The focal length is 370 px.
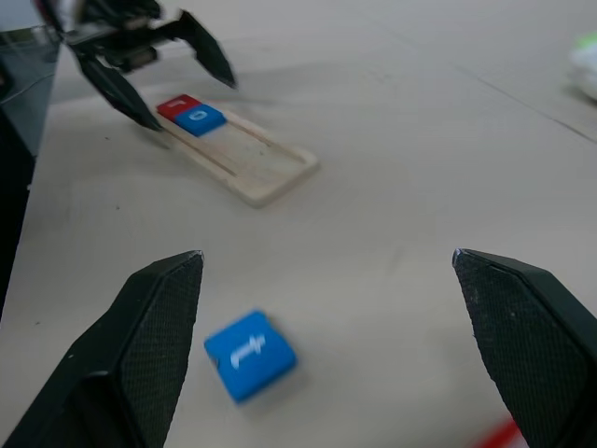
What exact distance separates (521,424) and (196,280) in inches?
3.13

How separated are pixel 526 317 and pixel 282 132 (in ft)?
0.78

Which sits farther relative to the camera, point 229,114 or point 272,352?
point 229,114

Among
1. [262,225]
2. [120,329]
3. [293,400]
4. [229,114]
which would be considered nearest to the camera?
[120,329]

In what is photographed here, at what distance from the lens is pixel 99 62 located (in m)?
0.27

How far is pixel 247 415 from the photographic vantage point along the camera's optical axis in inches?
5.52

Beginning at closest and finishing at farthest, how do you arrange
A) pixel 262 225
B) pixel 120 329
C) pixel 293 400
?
pixel 120 329 → pixel 293 400 → pixel 262 225

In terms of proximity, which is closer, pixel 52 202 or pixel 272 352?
pixel 272 352

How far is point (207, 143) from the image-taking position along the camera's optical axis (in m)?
0.27

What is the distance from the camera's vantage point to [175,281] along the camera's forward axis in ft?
0.27

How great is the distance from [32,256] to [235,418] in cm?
15.8

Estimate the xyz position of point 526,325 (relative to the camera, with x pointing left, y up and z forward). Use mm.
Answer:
(-45, -20, 71)

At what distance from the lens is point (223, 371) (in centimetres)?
13.9

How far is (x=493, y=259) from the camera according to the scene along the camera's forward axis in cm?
8.7

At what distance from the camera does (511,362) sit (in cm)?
7.6

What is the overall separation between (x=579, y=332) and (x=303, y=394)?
10.7cm

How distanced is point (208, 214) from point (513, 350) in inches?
7.13

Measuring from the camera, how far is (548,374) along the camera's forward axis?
6.5cm

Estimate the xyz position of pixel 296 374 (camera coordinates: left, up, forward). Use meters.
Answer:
(-0.001, -0.062, 0.151)

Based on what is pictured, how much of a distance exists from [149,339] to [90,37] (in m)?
0.28

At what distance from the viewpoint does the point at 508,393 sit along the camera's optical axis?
0.251 ft

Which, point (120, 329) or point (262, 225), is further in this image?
point (262, 225)

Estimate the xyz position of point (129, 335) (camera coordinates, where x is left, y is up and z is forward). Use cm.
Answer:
(2.7, -1.9, 6.1)
